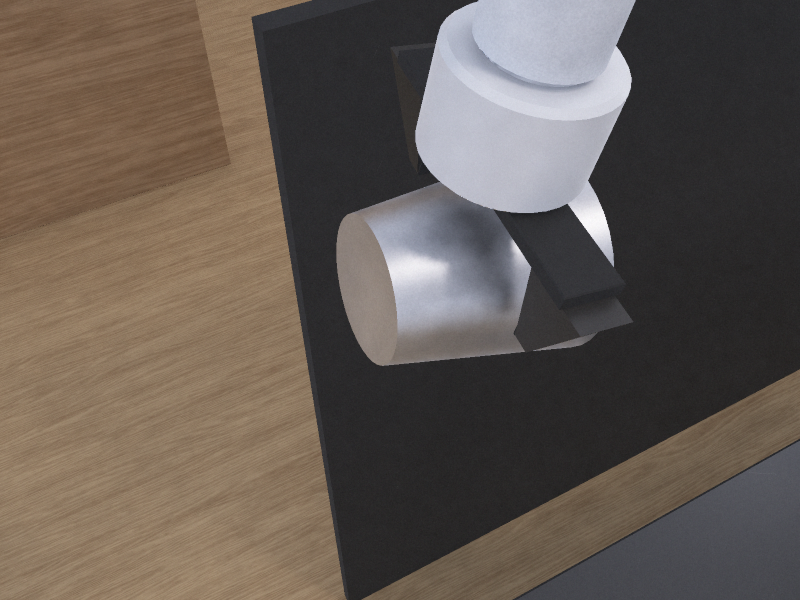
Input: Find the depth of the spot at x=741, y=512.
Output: The camera is separated from the spot at x=741, y=512 by 0.645 metres.
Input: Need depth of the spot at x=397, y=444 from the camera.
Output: The camera's distance to the spot at x=397, y=444 comes out to 1.010 metres.
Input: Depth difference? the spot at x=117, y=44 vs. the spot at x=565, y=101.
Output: The additional distance from the camera to the spot at x=117, y=44, beyond the spot at x=565, y=101, is 1.467 metres.
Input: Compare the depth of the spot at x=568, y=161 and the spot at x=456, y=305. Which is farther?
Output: Measured from the camera, the farther of the spot at x=568, y=161 and the spot at x=456, y=305 is the spot at x=456, y=305.
